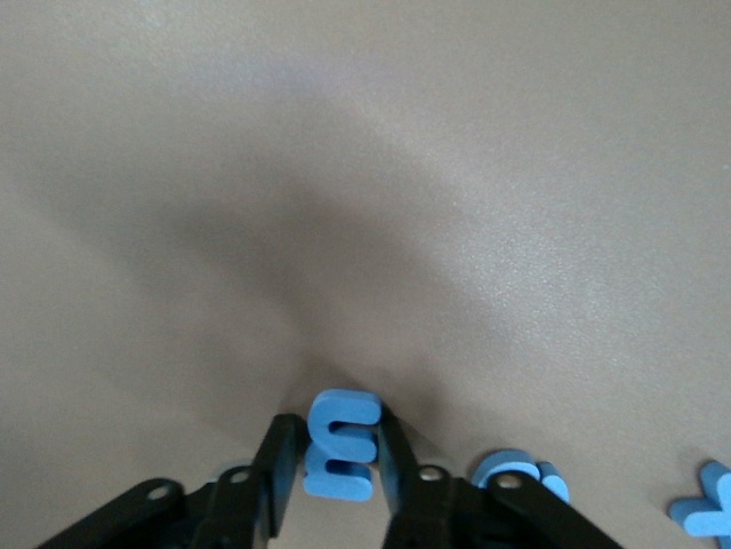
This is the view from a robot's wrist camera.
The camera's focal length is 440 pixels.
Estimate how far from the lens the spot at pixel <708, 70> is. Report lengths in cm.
About 13.4 cm.
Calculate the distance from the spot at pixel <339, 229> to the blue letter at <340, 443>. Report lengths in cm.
About 6.9 cm.
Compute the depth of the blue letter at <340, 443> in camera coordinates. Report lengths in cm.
About 14.2 cm.
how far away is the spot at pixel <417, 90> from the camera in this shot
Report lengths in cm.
About 13.9 cm.
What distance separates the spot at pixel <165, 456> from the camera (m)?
About 0.155 m.
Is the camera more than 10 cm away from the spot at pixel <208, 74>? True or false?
True.
